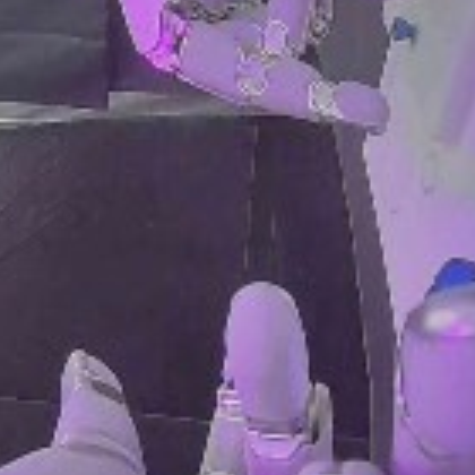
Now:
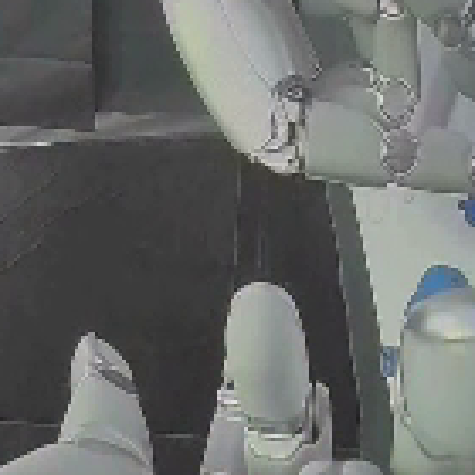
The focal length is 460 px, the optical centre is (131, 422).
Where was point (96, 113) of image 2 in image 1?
[110, 92]
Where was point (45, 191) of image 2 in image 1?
[57, 169]
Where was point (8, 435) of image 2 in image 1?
[14, 414]
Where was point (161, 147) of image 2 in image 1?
[174, 128]
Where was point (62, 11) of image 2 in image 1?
out of view
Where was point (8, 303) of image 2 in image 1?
[18, 280]
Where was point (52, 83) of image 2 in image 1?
[66, 60]
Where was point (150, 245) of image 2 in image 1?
[162, 226]
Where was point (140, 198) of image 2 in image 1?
[153, 178]
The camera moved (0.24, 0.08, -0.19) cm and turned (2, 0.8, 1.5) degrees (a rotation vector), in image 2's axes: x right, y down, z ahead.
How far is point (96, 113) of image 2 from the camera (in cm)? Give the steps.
Match in image 1: (110, 92)
Lens distortion: too large to triangulate
Depth by eye: about 126.5 cm
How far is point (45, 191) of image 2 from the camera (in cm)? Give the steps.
Match in image 1: (57, 169)
Lens distortion: too large to triangulate
Depth by eye: about 113.1 cm
